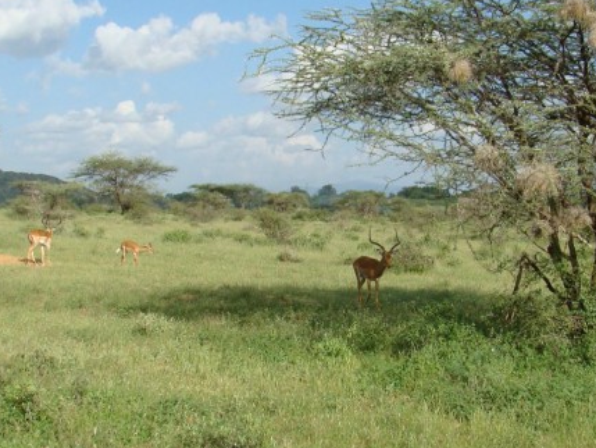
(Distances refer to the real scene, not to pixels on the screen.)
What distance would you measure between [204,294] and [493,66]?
6.98 m

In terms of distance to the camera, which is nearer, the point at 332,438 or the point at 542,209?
the point at 332,438

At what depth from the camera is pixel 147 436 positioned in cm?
612

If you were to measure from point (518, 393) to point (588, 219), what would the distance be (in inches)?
87.9

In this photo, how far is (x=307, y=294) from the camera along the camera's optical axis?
46.3 feet

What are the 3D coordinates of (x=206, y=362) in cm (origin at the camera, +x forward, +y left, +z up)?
(845, 100, -152)

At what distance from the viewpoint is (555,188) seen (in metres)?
7.50

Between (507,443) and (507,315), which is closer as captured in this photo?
(507,443)

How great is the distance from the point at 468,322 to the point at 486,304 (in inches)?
100

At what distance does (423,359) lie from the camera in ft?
26.1

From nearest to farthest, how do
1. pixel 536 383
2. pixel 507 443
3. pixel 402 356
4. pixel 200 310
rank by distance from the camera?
pixel 507 443 < pixel 536 383 < pixel 402 356 < pixel 200 310

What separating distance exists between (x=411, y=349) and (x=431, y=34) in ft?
12.8

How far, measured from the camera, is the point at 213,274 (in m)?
17.0

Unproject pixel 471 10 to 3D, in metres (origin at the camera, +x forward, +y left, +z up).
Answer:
(9.23, -2.12, 2.60)

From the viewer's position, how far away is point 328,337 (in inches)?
364

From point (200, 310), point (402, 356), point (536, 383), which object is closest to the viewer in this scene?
point (536, 383)

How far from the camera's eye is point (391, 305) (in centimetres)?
1254

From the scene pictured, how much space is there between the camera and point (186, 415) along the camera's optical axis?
6412mm

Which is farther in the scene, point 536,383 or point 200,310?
point 200,310

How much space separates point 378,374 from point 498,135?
294 cm

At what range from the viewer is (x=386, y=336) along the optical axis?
30.0 feet

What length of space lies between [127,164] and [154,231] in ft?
53.9

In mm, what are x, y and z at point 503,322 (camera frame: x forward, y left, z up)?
(9135, -2500, -1190)
